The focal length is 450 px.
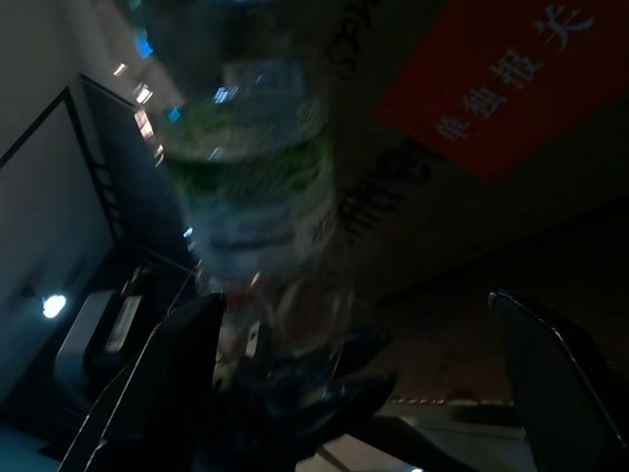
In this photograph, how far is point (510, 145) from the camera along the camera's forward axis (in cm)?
16.9

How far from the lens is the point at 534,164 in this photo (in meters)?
0.172

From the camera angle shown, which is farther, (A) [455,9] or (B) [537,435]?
(A) [455,9]

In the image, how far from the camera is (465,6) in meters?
0.136

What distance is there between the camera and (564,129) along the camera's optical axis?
15.5cm

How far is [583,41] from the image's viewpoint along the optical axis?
0.130m

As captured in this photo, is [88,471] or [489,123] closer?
[88,471]

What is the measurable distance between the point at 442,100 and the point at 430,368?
0.169 m

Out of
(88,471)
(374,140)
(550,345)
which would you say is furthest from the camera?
(374,140)

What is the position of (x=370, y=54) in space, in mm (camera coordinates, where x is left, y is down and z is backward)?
(-20, -64, -160)

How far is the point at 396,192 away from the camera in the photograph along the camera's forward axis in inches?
8.41

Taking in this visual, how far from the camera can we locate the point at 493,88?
153 mm

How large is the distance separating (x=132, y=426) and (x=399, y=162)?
0.159m

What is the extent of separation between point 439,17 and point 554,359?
0.360ft

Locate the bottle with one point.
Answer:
(257, 192)

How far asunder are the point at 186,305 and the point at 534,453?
0.076 m

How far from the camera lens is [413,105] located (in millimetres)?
171

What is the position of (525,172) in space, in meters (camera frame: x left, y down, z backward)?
(-0.083, -0.025, -0.177)
